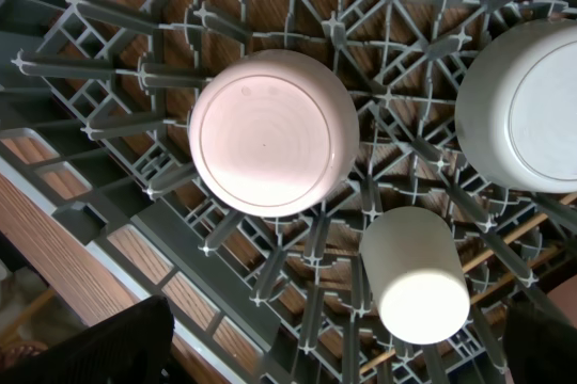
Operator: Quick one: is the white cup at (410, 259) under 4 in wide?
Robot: yes
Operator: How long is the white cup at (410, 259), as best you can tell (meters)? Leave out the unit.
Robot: 0.098
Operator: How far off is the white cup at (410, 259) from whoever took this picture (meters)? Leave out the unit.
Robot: 0.216
